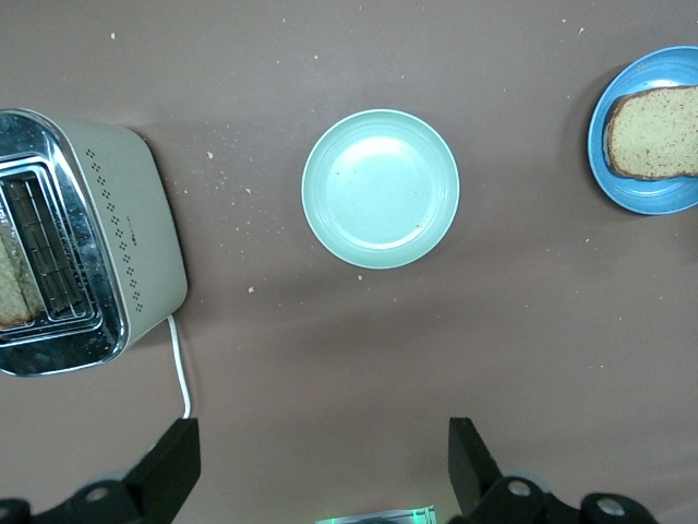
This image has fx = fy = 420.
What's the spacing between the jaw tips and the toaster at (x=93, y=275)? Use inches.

I'd put it at 13.0 inches.

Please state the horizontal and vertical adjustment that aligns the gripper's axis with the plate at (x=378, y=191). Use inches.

The alignment correction needed for the plate at (x=378, y=191) in the gripper's frame is 1.7 inches to the right and 4.9 inches up.

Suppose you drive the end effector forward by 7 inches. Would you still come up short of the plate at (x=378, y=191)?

Yep

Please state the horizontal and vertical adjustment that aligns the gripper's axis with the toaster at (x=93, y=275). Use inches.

The gripper should go 9.2 inches to the left and 1.3 inches up.

